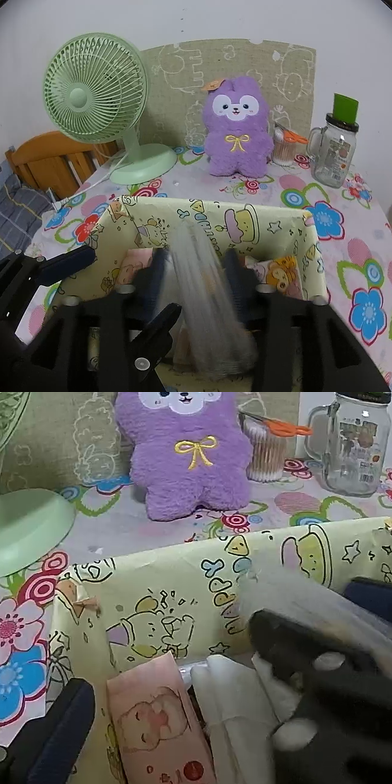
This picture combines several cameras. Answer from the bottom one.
From the lens, the yellow cartoon-print box @ (203,561) is about 17 cm away.
Along the camera's viewing axis, point (134,542) is 35 cm out.
Point (317,449) has a depth from the camera of 42 cm.
